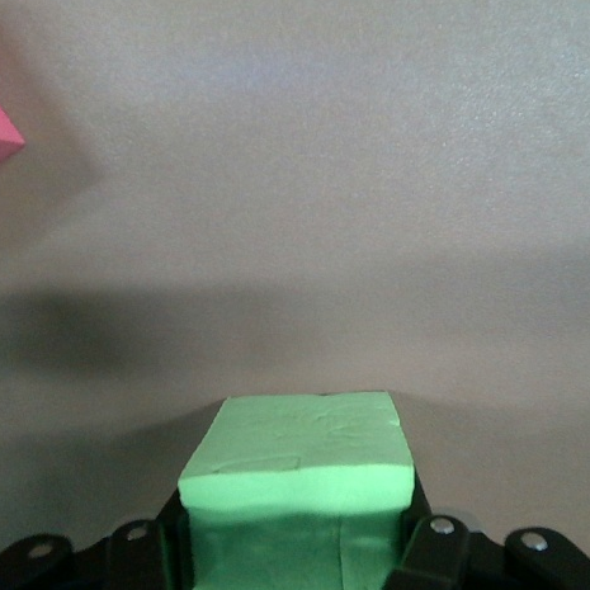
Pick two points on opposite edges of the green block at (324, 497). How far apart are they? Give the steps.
Real span ≈ 5.8 cm
Edge pixels: (180, 497), (410, 497)
Span in the image = 410 - 180 = 230 px
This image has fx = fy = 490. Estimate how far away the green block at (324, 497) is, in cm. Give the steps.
Distance from the camera = focal length * real span / span in the image = 490 * 5.8 / 230 = 12.4 cm
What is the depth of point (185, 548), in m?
0.124
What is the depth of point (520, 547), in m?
0.104
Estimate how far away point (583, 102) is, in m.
0.162
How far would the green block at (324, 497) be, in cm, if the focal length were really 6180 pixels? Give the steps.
Distance from the camera = focal length * real span / span in the image = 6180 * 5.8 / 230 = 155.8 cm
